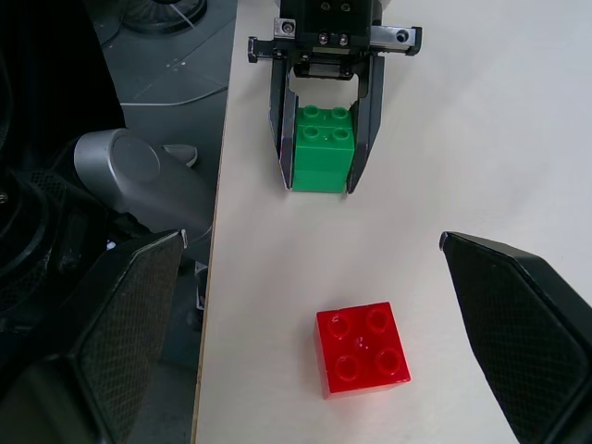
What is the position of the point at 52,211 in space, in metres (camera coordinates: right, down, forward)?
(-0.184, -0.008, 0.278)

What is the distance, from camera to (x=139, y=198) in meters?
0.379

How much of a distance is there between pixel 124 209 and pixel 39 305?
0.136 m

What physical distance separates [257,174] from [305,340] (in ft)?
0.360

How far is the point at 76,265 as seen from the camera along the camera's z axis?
283 mm

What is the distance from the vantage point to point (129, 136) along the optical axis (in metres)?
0.390

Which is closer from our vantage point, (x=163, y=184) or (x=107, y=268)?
(x=107, y=268)

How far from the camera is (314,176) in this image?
20.8cm

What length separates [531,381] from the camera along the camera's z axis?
6.5 cm

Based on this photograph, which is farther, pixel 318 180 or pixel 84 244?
pixel 84 244

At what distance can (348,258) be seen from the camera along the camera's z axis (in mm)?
201

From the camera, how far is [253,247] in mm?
207

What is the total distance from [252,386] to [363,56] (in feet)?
0.574

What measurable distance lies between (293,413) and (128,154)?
0.316 meters

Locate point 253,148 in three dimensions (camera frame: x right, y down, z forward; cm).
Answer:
(-2.6, -5.0, 24.8)

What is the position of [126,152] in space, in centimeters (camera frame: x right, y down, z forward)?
(-17.2, -7.2, 37.7)

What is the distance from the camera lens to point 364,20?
6.97 inches

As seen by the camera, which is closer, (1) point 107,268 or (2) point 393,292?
(1) point 107,268

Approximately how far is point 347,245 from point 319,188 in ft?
0.125

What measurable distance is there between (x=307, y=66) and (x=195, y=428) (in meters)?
0.193

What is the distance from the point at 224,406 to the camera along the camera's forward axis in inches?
6.41

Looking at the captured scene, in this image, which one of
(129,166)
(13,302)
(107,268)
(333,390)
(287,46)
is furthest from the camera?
(129,166)

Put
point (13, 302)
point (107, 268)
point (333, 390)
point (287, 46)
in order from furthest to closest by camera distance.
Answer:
point (13, 302) → point (287, 46) → point (333, 390) → point (107, 268)
